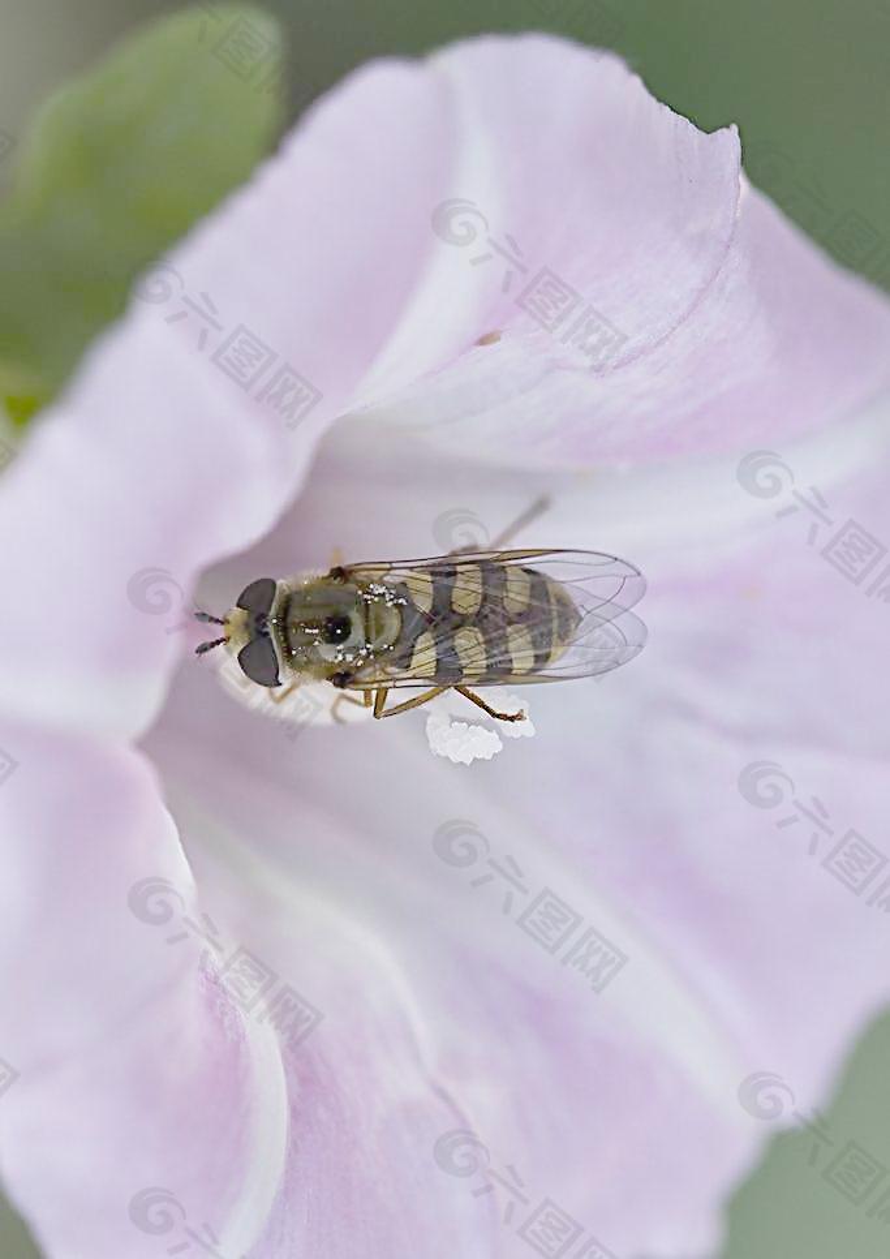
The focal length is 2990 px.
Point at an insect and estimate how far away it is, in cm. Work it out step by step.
Pixel: (438, 623)
Edge pixels: (200, 647), (633, 615)
Span in pixels = sqrt((633 - 200)^2 + (647 - 615)^2) = 434 px
True span ≈ 1.1 cm
Depth = focal length * true span / span in pixels = 2990 * 1.1 / 434 = 7.6 cm
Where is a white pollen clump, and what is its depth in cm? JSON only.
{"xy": [476, 731], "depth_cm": 7.5}
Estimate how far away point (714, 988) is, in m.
0.081
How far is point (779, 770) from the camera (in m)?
0.081
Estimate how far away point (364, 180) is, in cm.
6.1
